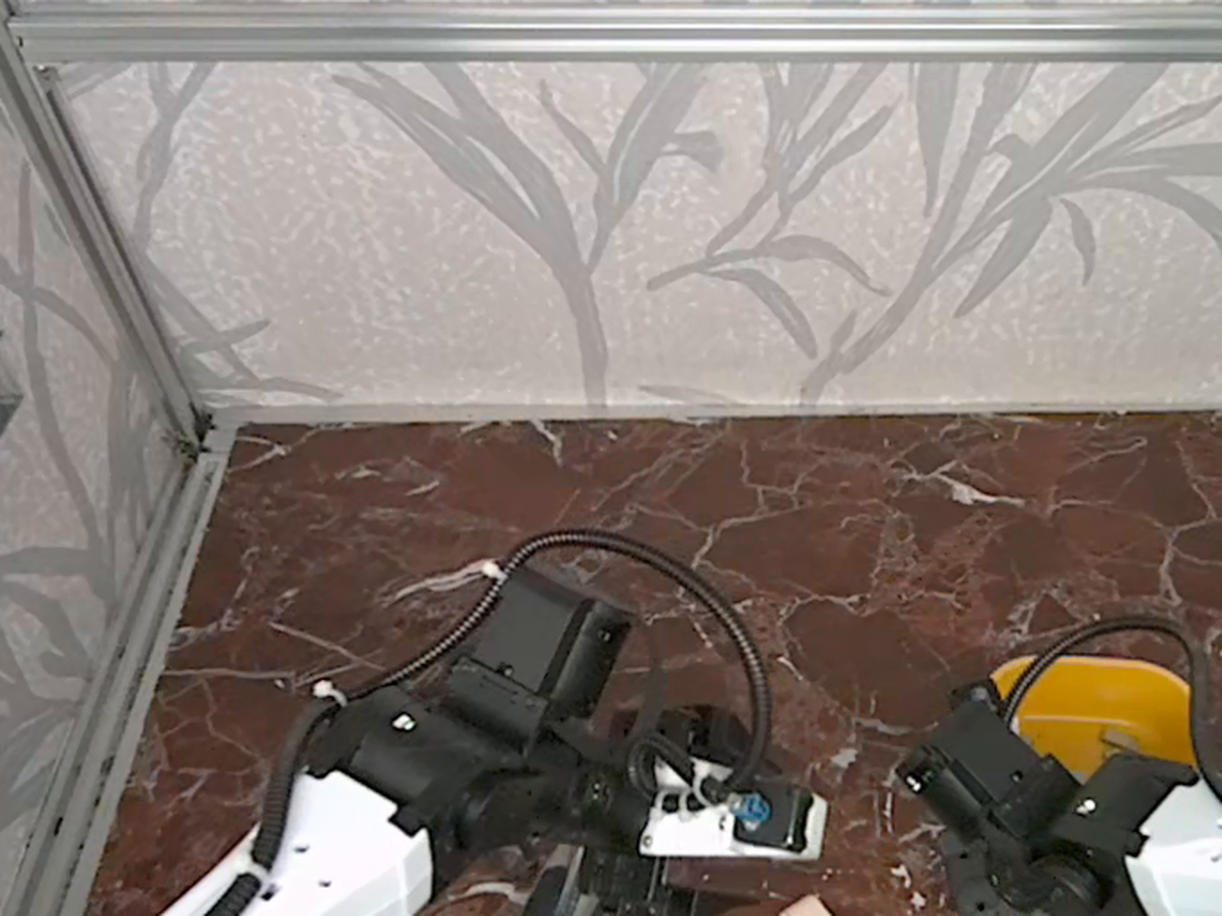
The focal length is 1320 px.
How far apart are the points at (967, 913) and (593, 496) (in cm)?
53.4
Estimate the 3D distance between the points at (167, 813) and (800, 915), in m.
0.48
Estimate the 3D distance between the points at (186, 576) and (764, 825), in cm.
70.9
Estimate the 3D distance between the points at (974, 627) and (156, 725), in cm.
65.6
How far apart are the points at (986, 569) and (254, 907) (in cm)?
75.5
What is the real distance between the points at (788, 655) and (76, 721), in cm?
58.9
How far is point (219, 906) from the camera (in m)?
0.49
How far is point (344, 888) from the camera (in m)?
0.51
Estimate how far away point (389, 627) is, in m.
1.09
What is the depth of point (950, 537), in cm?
115.5
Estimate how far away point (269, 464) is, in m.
1.21
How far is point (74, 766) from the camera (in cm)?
105.7
